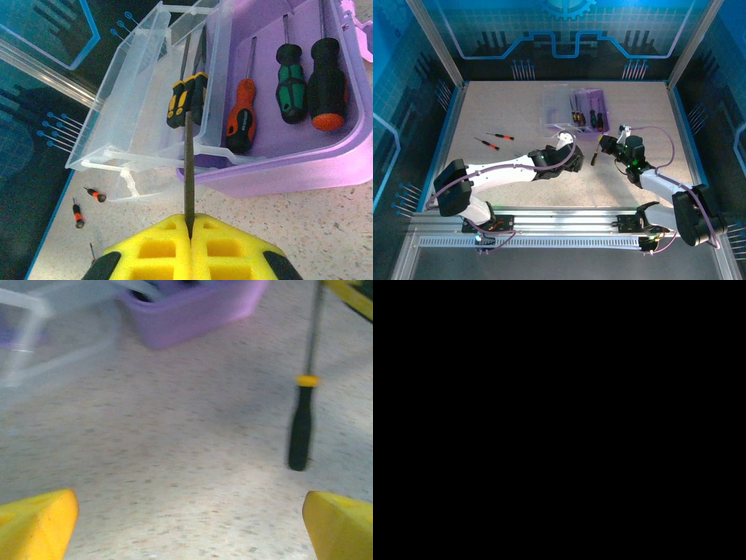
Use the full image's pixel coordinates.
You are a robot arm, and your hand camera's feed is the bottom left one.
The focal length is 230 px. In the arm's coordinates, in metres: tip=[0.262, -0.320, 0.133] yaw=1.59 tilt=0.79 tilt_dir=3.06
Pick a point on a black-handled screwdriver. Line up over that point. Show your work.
Black-handled screwdriver: at (300, 426)
Going straight down, the gripper lands at: (177, 497)
Gap right in the picture ≈ 0.070 m
Gap up in the picture ≈ 0.042 m
Picture right, in the arm's axes = (cos(yaw), sin(yaw)) = (cos(1.59), sin(1.59)) = (-0.019, 1.000)
Picture up, in the arm's axes = (-sin(yaw), cos(yaw)) = (-1.000, -0.019)
Move = gap right · picture right + gap up · picture up = 0.070 · (-0.019, 1.000) + 0.042 · (-1.000, -0.019) = (-0.043, 0.069) m
New position = tip + move = (0.262, -0.320) + (-0.043, 0.069) = (0.219, -0.251) m
Length of the move = √((-0.043)² + 0.069²) = 0.081 m
Already lined up (within 0.02 m)? 0.081 ≥ 0.02, so no
